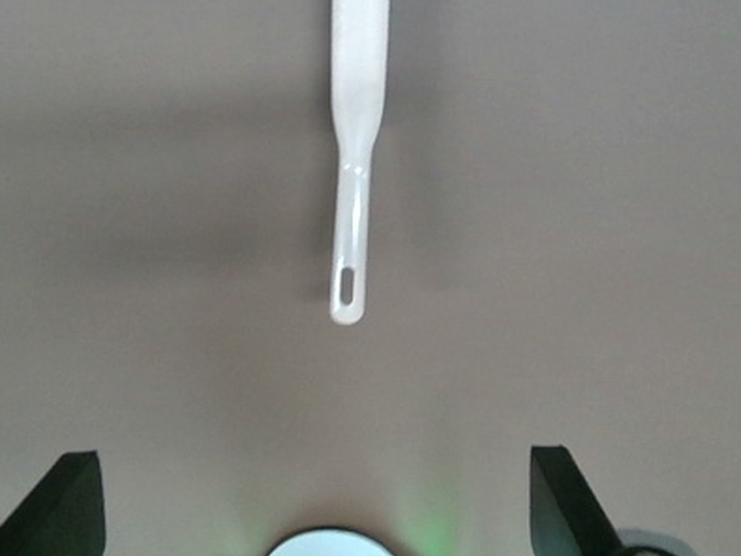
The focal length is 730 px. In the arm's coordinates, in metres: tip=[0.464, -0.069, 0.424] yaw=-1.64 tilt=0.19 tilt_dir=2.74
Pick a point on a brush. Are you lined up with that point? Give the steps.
Brush: at (355, 126)
Where the gripper would land: (377, 120)
Error right in the image ≈ -0.016 m
Error up in the image ≈ -0.004 m
Image right, in the arm's axes = (cos(yaw), sin(yaw)) = (cos(-1.64), sin(-1.64)) = (-0.069, -0.998)
Image up, in the arm's axes = (-sin(yaw), cos(yaw)) = (0.998, -0.069)
Move = error right × image right + error up × image up = -0.016 × (-0.069, -0.998) + (-0.004) × (0.998, -0.069) = (-0.003, 0.016) m
New position = tip + move = (0.464, -0.069) + (-0.003, 0.016) = (0.461, -0.053) m
Length of the move = √((-0.003)² + 0.016²) = 0.016 m
Lined up (within 0.02 m)? 0.016 < 0.02, so yes
